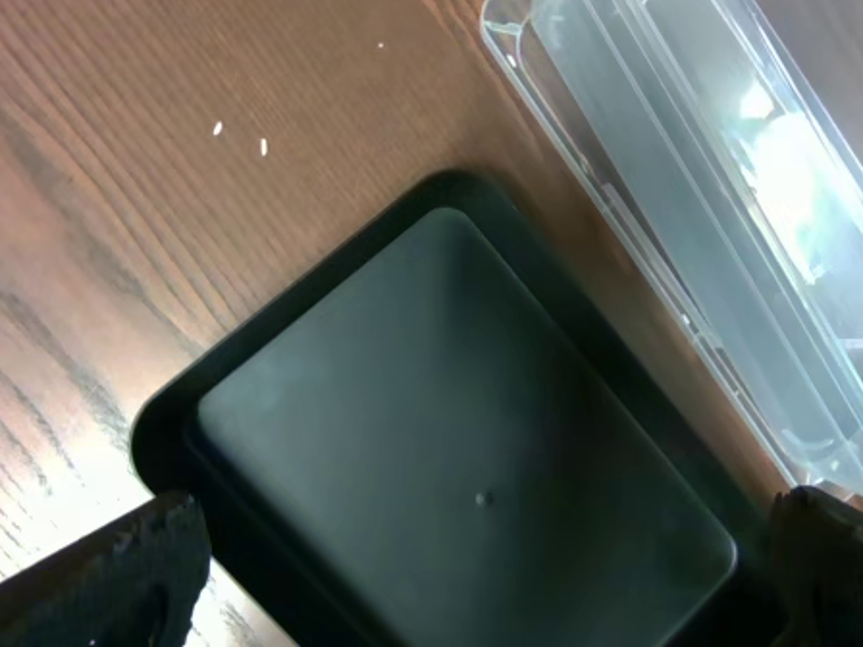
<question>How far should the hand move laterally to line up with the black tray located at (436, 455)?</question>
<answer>left by 2.3 centimetres</answer>
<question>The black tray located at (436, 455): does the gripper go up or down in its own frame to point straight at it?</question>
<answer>down</answer>
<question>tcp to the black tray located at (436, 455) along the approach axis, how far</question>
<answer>roughly 16.7 centimetres</answer>
